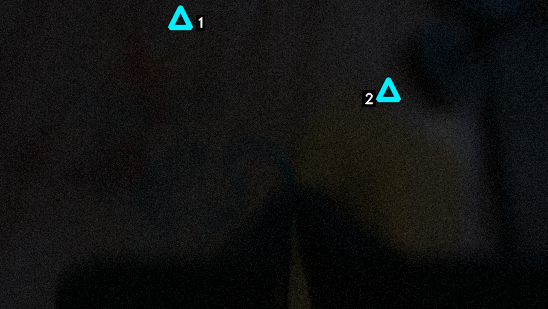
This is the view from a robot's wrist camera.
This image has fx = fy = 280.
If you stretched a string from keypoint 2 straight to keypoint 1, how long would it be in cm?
31.0
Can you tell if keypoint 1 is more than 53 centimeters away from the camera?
no
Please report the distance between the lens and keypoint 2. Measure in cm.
42.6
